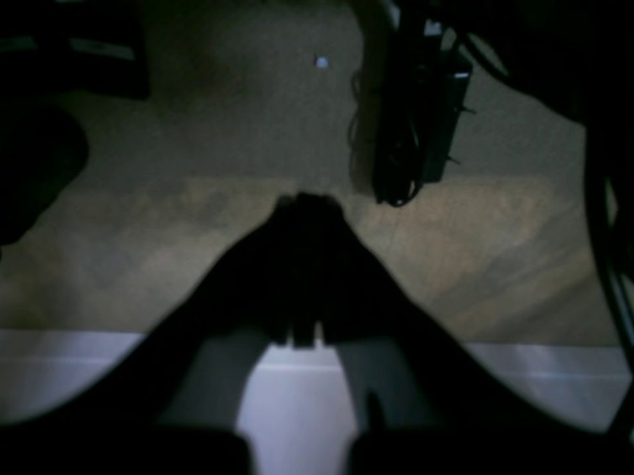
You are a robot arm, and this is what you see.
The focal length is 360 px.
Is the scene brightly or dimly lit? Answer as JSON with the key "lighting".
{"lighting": "dim"}
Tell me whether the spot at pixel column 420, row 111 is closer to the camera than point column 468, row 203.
yes
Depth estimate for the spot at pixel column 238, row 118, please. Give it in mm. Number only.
646
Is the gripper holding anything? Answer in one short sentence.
No, the gripper doesn't appear to be holding anything.
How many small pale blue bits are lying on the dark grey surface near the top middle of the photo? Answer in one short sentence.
There is one small pale blue bit there.
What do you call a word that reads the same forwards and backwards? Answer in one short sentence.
It is called a palindrome.
